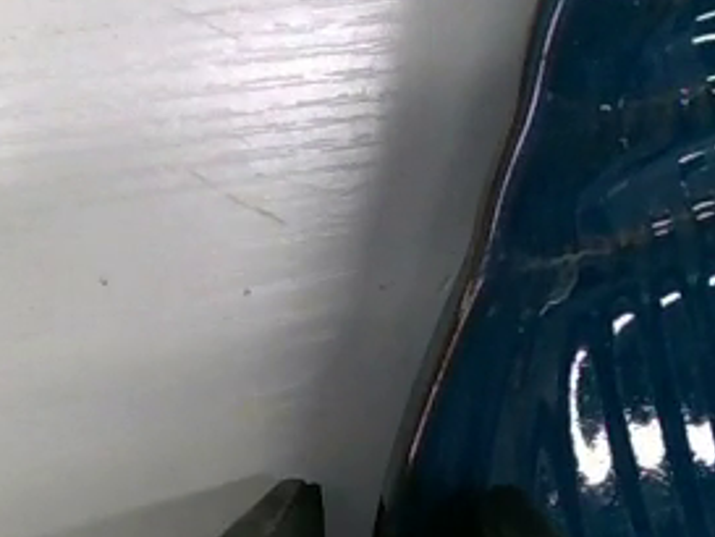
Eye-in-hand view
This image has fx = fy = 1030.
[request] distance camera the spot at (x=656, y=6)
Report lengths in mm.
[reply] 157 millimeters.
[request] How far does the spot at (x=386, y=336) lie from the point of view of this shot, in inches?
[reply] 6.1 inches.
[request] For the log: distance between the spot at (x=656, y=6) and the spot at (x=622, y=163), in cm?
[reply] 2.4 centimeters.
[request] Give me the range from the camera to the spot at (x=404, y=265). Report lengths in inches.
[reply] 6.1 inches.
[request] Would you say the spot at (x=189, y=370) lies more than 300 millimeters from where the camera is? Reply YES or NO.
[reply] NO.
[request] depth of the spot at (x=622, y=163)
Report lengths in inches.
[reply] 6.1 inches.
